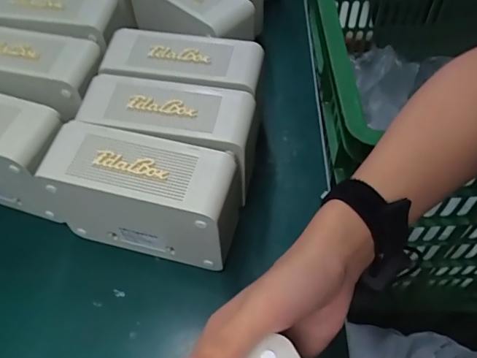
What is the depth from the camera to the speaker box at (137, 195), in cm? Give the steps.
Edges: (38, 167), (238, 216)
True span parallel to the image plane ≈ 16.6 cm
Span in pixels = √((238 − 38)² + (216 − 167)²) = 206 px
Focal length ≈ 430 px
Depth = focal length × true span ÷ span in pixels = 430 × 16.6 ÷ 206 = 34.7 cm
